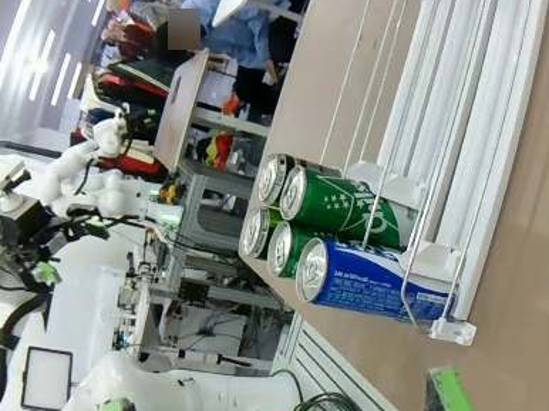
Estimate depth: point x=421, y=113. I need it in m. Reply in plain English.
The camera depth at point x=421, y=113 is 0.55 metres.
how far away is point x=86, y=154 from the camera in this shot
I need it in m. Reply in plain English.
The camera sees point x=86, y=154 at a depth of 2.53 metres.
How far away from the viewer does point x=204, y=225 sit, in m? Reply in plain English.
The distance from the camera to point x=204, y=225 comes out to 2.77 metres.
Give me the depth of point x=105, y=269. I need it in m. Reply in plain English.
Relative to the camera, point x=105, y=269 sits at a depth of 3.01 metres.
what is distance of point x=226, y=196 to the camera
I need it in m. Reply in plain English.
Point x=226, y=196 lies at roughly 3.21 metres from the camera.
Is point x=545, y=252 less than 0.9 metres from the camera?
Yes
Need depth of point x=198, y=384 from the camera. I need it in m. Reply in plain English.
The camera sees point x=198, y=384 at a depth of 0.89 metres.
